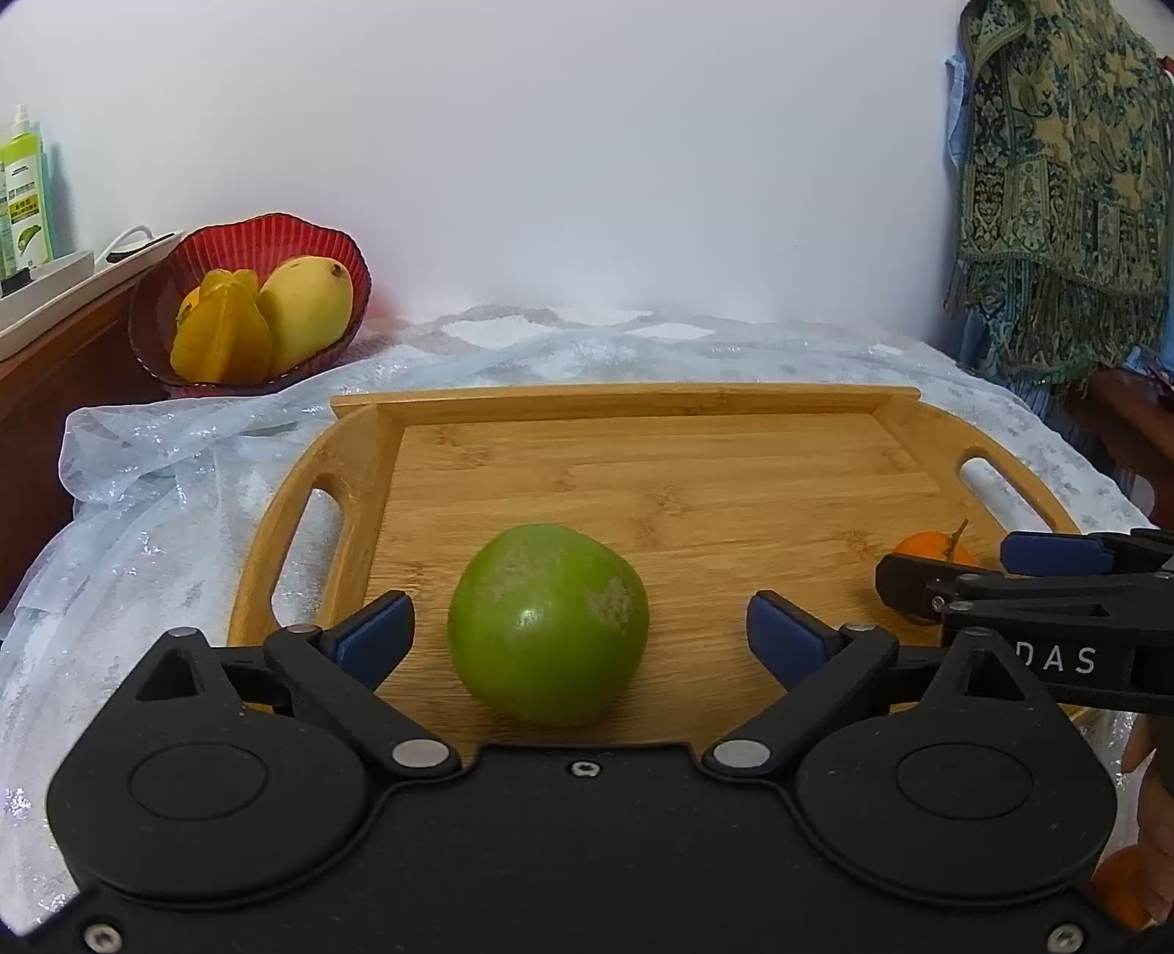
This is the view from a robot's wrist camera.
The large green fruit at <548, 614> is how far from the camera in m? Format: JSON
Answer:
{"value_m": 0.129}
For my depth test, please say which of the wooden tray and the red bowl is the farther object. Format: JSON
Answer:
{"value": "red bowl"}
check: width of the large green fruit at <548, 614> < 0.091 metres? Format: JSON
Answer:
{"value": true}
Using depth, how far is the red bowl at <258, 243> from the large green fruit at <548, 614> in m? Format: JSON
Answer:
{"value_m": 0.491}
